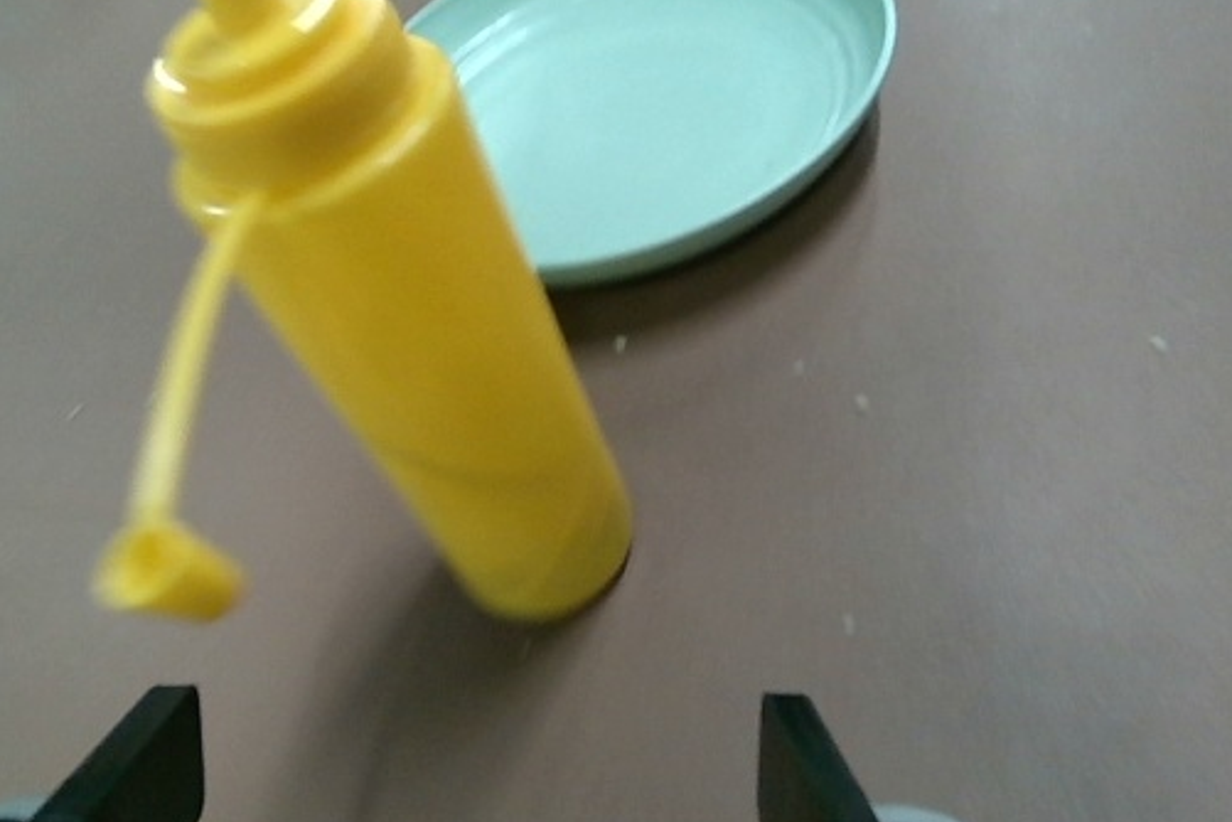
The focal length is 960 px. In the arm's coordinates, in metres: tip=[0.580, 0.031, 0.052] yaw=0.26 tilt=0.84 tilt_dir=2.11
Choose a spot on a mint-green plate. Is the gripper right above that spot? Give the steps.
Mint-green plate: pixel (670, 67)
Spot straight below the gripper: (577, 795)
Gap right in the picture ~ 0.045 m
Gap up in the picture ~ 0.249 m
Picture right, in the arm's axes = (cos(yaw), sin(yaw)) = (cos(0.26), sin(0.26)) = (0.966, 0.257)
Picture up, in the arm's axes = (-sin(yaw), cos(yaw)) = (-0.257, 0.966)
Move = gap right * picture right + gap up * picture up = 0.045 * (0.966, 0.257) + 0.249 * (-0.257, 0.966) = (-0.021, 0.252) m
Target = tip + move = (0.580, 0.031) + (-0.021, 0.252) = (0.559, 0.283) m
Distance to move = sqrt((-0.021)**2 + 0.252**2) = 0.253 m
Lined up (within 0.02 m)? 0.253 >= 0.02, so no
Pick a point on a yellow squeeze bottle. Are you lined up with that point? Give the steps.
Yellow squeeze bottle: pixel (335, 183)
Spot straight below the gripper: (577, 795)
Gap right in the picture ~ 0.005 m, ignoring height (the point only appears left of the landing spot because of the viewpoint)
Gap up in the picture ~ 0.047 m
Picture right, in the arm's axes = (cos(yaw), sin(yaw)) = (cos(0.26), sin(0.26)) = (0.966, 0.257)
Picture up, in the arm's axes = (-sin(yaw), cos(yaw)) = (-0.257, 0.966)
Move = gap right * picture right + gap up * picture up = 0.005 * (0.966, 0.257) + 0.047 * (-0.257, 0.966) = (-0.007, 0.047) m
Target = tip + move = (0.580, 0.031) + (-0.007, 0.047) = (0.573, 0.078) m
Distance to move = sqrt((-0.007)**2 + 0.047**2) = 0.048 m
Lined up (within 0.02 m)? 0.048 >= 0.02, so no
